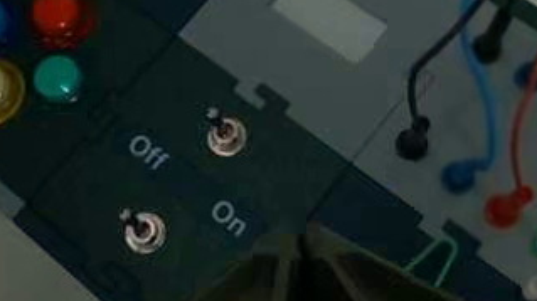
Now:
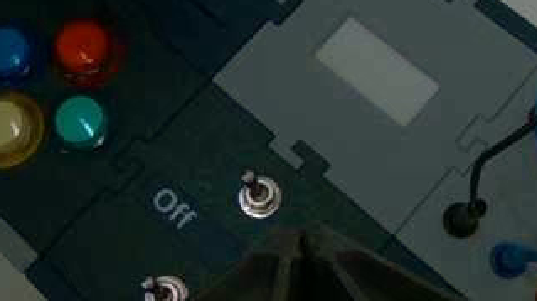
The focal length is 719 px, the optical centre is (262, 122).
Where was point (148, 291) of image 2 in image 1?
[128, 224]
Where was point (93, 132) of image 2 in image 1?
[70, 88]
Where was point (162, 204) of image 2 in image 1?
[137, 149]
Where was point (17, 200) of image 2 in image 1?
[3, 155]
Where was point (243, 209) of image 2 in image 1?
[211, 148]
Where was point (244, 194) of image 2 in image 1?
[212, 134]
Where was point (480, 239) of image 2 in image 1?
[431, 162]
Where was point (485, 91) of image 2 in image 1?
[429, 28]
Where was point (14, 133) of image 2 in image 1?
out of view
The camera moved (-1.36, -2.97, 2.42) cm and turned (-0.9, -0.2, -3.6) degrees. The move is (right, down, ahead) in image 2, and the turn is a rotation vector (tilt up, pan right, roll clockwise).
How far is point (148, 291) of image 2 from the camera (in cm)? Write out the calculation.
Match in image 1: (128, 224)
Lens distortion: small
Corrected for the turn = (128, 224) rotated by (0.9, 0.2, 3.6) degrees = (125, 204)
Disparity in y = 204 - 291 = -87 px
Pixels from centre = 204 - 122 = 82 px
Depth = (focal length * move down - pixels from centre * move ahead) / disparity = (719 * (-2.97) - 82 * 2.42) / (-87) = (-2135.43 - 198.44) / (-87) = -2333.87 / (-87) = 26.8 cm
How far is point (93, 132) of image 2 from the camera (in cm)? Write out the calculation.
Match in image 1: (70, 88)
Lens distortion: small
Corrected for the turn = (70, 88) rotated by (0.9, 0.2, 3.6) degrees = (75, 65)
Disparity in y = 65 - 132 = -67 px
Pixels from centre = 65 - 122 = -57 px
Depth = (focal length * move down - pixels from centre * move ahead) / disparity = (719 * (-2.97) - (-57) * 2.42) / (-67) = (-2135.43 - (-137.94)) / (-67) = -1997.49 / (-67) = 29.8 cm
